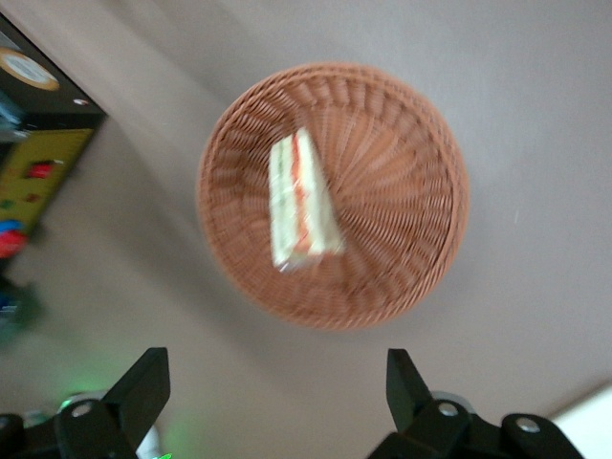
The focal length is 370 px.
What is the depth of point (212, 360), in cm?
55.7
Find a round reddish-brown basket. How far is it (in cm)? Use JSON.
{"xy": [422, 144], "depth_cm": 38.7}
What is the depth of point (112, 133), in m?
0.48
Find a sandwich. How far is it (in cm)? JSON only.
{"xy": [301, 201], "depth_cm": 36.4}
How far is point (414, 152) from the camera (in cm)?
40.6
